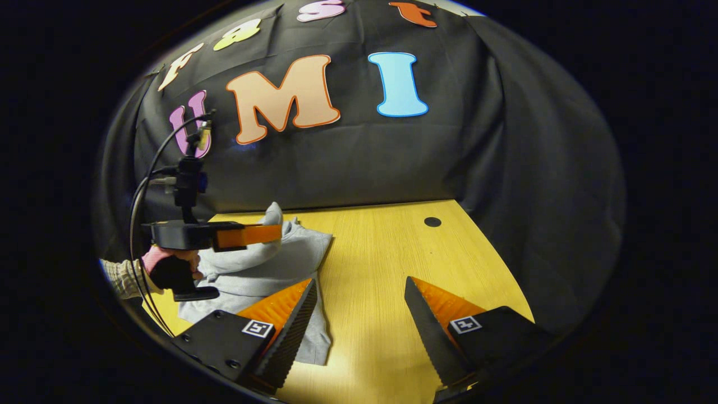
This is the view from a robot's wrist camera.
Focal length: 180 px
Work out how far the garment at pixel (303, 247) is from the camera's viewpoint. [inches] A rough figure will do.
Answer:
In this image, the depth of the garment at pixel (303, 247) is roughly 18 inches.
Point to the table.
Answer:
(381, 269)
